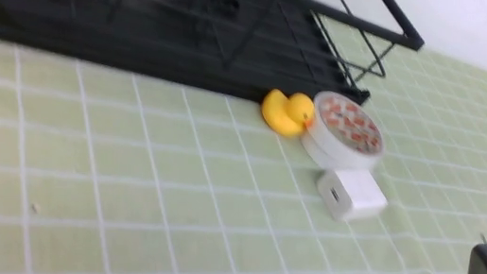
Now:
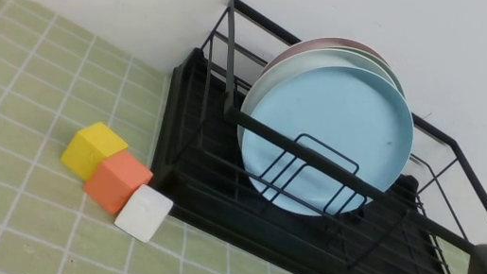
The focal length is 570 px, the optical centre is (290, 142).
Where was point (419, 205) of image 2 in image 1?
out of view
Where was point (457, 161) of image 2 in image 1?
out of view
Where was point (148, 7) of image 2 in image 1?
out of view
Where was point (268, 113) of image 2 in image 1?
out of view
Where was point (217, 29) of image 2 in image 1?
out of view
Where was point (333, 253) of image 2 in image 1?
[206, 52]
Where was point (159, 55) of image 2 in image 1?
out of view
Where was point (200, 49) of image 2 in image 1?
out of view
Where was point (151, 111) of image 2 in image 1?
out of view
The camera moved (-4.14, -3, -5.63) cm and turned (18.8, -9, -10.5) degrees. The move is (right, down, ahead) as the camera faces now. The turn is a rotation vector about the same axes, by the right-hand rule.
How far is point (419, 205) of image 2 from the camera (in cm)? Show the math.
Match in image 1: out of view, so can't triangulate
Depth ≈ 90.1 cm
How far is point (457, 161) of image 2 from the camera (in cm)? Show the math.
Match in image 1: out of view, so can't triangulate
Depth ≈ 88.8 cm
